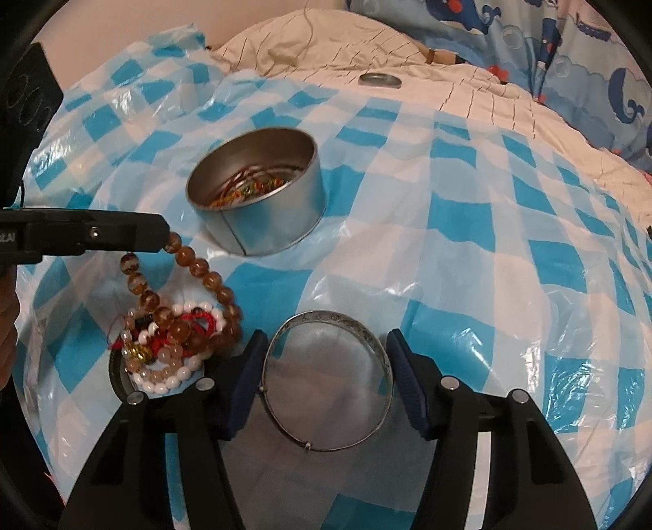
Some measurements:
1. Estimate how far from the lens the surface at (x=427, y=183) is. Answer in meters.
Around 0.197 meters.
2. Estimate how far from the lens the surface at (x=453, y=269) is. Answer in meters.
Around 0.141 meters.
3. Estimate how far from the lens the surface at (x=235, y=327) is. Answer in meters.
Around 0.133 meters.
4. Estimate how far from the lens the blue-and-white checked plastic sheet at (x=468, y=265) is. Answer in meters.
Around 0.141 meters.
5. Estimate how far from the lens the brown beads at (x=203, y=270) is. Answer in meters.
Around 0.128 meters.
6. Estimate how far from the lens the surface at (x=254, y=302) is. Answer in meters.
Around 0.146 meters.
